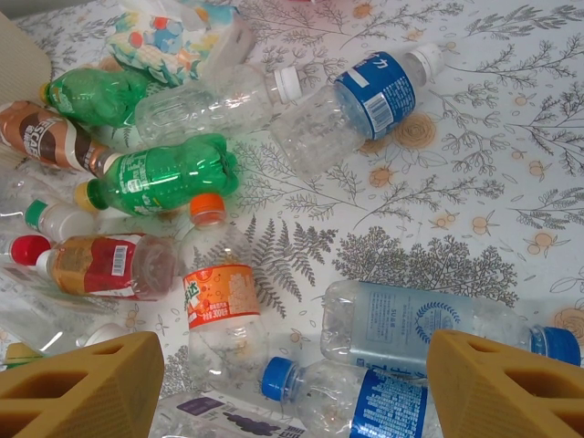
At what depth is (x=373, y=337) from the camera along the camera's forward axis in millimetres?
243

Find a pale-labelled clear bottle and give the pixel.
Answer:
(429,329)

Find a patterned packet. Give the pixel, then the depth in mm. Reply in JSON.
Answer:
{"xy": [174, 31], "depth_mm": 365}

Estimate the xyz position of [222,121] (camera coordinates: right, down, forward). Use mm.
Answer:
(-67, -92, 341)

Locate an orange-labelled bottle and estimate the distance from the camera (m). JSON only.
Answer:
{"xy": [220, 302], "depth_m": 0.271}

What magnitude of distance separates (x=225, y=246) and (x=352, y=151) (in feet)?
0.454

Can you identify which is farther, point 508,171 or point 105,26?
point 105,26

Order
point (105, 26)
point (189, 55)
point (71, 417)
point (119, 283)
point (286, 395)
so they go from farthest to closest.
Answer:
1. point (105, 26)
2. point (189, 55)
3. point (119, 283)
4. point (286, 395)
5. point (71, 417)

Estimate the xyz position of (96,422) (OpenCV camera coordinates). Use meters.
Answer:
(-0.036, 0.037, 0.065)

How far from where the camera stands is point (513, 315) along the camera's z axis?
236mm

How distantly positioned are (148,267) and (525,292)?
0.307 meters

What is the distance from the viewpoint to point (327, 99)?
0.295 meters

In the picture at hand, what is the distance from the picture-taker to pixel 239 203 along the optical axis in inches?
14.06

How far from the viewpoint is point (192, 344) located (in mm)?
274

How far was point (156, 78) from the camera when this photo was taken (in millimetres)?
402

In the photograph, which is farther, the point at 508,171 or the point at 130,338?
the point at 508,171

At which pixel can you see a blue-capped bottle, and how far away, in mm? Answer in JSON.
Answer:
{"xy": [365, 401], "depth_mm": 230}

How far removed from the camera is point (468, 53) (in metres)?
0.350

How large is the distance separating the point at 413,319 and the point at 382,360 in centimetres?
3.5

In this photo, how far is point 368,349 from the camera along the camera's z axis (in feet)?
0.795

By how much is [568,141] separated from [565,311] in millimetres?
143
